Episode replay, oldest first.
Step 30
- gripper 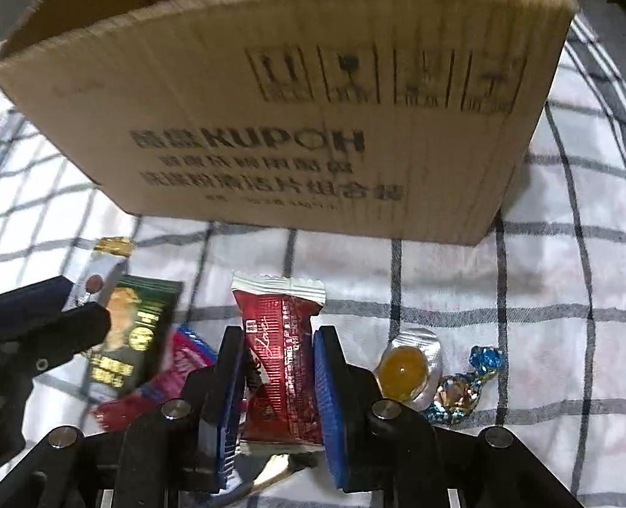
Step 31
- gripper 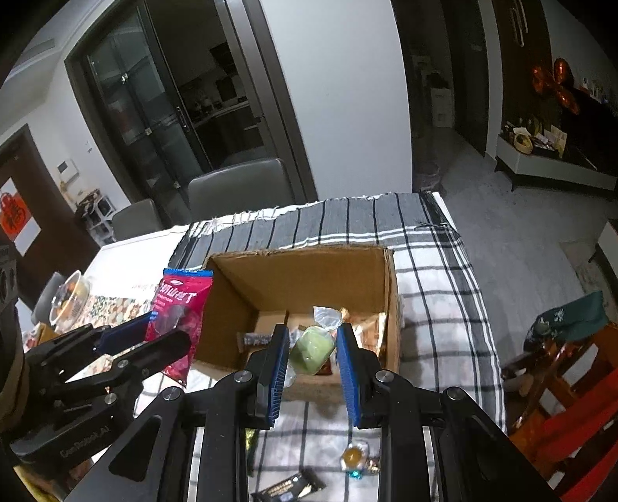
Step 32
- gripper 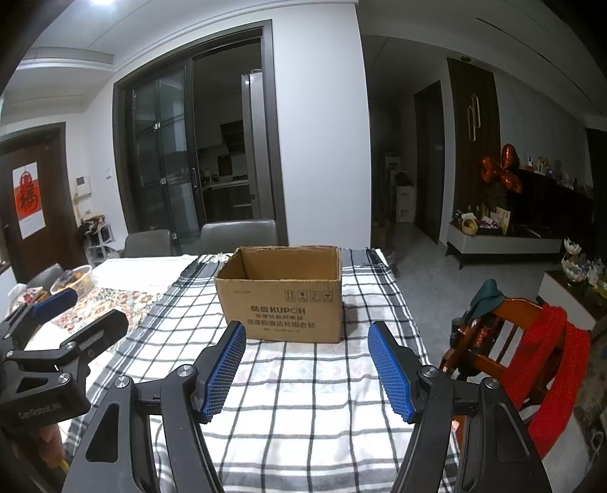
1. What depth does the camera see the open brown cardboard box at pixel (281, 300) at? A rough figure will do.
The camera is 41 centimeters from the open brown cardboard box at pixel (281, 300).
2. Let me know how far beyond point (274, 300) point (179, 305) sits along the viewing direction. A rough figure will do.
Point (179, 305) is farther by 18 centimeters.
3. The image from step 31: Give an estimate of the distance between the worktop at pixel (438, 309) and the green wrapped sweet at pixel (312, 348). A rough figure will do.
Estimated: 30 centimeters.
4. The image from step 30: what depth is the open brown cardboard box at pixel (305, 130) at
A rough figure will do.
I'd estimate 13 centimeters.
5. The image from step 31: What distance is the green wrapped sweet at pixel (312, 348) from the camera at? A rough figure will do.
Roughly 11 centimeters from the viewpoint.
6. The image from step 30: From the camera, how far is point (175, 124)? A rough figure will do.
14 centimeters from the camera.
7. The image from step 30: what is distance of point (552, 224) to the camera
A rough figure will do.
Point (552, 224) sits about 20 centimeters away.
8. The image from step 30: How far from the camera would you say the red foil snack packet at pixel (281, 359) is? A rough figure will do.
11 centimeters, roughly.
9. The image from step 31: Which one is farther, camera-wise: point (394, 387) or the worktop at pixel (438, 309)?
The worktop at pixel (438, 309) is further away.
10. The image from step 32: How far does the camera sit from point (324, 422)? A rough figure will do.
29 centimeters.
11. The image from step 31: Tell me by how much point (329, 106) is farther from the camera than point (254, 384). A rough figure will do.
Estimated 100 centimeters.
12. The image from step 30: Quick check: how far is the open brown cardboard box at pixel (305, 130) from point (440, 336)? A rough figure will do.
About 12 centimeters apart.
